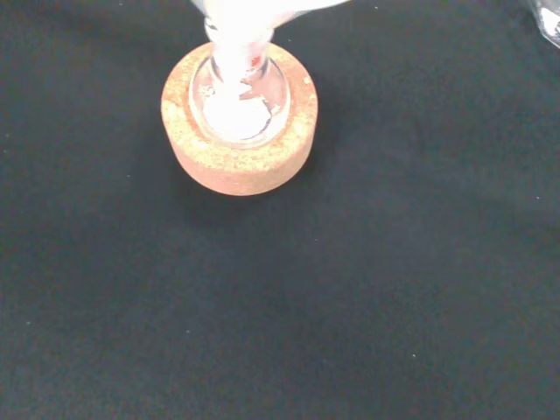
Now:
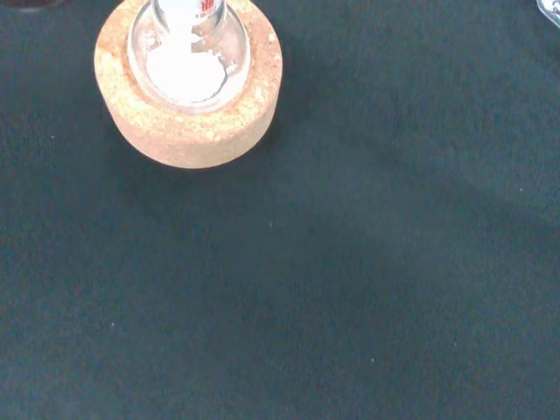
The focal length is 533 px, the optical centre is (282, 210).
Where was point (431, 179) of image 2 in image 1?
[455, 193]
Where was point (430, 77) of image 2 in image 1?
[447, 103]
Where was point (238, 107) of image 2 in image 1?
[282, 141]
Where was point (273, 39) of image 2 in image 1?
[308, 82]
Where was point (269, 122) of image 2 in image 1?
[309, 152]
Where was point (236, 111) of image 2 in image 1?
[281, 144]
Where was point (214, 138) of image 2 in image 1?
[264, 168]
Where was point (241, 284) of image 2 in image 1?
[293, 293]
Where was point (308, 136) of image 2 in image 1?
[342, 161]
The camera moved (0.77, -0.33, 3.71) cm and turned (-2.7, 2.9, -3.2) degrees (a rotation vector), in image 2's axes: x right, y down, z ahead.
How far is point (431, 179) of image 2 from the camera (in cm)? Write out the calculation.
In image 1: (455, 193)
Lens distortion: small
Corrected for the turn = (455, 193) rotated by (2.7, -2.9, 3.2) degrees = (427, 177)
Disparity in x = 427 - 431 = -4 px, too small to triangulate
Estimated depth: about 25.9 cm
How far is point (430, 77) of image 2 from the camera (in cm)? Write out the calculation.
In image 1: (447, 103)
Lens distortion: small
Corrected for the turn = (447, 103) rotated by (2.7, -2.9, 3.2) degrees = (426, 87)
Disparity in y = 87 - 77 = 10 px
Pixels from centre = 87 - 210 = -123 px
Depth = (focal length * move down - pixels from centre * move ahead) / disparity = (533 * (-0.33) - (-123) * 3.71) / 10 = (-175.89 - (-456.33)) / 10 = 280.44 / 10 = 28.0 cm
